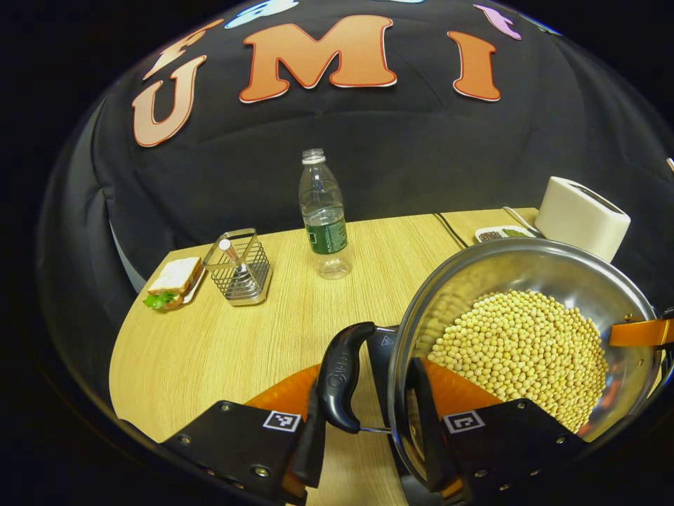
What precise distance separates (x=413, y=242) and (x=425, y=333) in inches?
11.27

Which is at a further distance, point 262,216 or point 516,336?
point 262,216

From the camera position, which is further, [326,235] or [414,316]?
[326,235]

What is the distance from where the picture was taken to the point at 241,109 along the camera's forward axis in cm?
34.8

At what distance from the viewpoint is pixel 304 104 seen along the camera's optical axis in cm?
35.7

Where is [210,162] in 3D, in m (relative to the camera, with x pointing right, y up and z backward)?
(-0.311, 0.238, -0.426)

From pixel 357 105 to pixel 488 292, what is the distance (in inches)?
17.64

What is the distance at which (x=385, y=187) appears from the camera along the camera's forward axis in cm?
49.6

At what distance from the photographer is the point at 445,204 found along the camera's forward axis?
520 millimetres

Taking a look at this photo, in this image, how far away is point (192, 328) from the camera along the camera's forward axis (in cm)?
28.9

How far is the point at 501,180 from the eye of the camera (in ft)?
1.495

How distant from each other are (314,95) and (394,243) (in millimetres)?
385

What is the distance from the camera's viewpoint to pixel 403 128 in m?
0.396

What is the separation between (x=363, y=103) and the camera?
0.360 meters

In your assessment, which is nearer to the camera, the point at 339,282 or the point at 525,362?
the point at 525,362

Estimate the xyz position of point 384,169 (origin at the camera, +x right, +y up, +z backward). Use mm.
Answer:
(103, 219, -466)

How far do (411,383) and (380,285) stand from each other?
0.224m

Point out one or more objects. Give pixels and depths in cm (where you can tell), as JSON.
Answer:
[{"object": "cooktop", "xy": [381, 351]}, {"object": "plate", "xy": [191, 294]}, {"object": "steel pot", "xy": [539, 281], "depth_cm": 16.1}, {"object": "wire basket", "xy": [239, 267]}, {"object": "water bottle", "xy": [323, 214]}]
